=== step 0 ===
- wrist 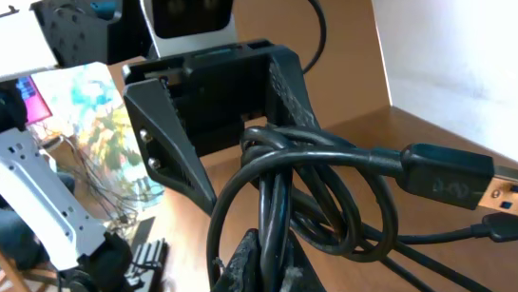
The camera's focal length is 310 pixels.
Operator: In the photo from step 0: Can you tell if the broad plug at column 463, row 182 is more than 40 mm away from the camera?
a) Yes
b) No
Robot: a
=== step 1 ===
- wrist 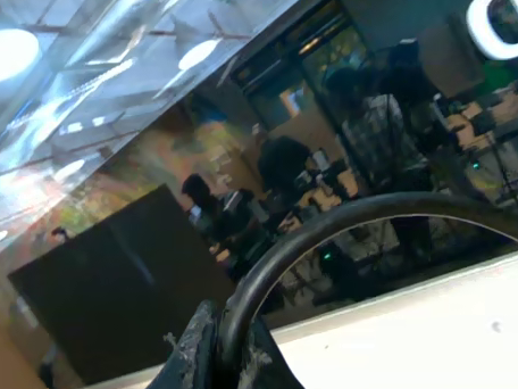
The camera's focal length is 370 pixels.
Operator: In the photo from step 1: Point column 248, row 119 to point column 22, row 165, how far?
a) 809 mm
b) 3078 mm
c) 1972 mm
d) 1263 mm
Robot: a
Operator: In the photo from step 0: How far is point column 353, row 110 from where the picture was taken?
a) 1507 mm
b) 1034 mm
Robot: b
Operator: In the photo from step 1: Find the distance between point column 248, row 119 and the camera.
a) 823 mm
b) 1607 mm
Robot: a
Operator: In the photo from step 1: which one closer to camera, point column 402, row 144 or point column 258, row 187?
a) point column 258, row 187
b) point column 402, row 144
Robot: b
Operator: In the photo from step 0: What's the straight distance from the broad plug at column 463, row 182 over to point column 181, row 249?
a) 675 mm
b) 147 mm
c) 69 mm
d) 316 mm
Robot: a
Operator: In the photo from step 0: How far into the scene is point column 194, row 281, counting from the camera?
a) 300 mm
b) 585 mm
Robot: b
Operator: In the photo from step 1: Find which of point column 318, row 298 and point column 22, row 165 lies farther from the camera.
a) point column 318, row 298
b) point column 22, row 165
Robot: b
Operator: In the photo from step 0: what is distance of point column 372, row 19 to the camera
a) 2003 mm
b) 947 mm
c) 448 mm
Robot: b
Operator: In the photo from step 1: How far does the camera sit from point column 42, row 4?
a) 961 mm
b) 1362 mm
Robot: a
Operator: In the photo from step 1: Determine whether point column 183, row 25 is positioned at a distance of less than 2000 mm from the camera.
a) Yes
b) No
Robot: a
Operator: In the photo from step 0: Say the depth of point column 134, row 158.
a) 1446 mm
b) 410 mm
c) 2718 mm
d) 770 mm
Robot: c
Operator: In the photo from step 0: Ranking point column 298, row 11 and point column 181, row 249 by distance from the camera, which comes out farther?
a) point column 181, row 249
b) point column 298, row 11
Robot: b
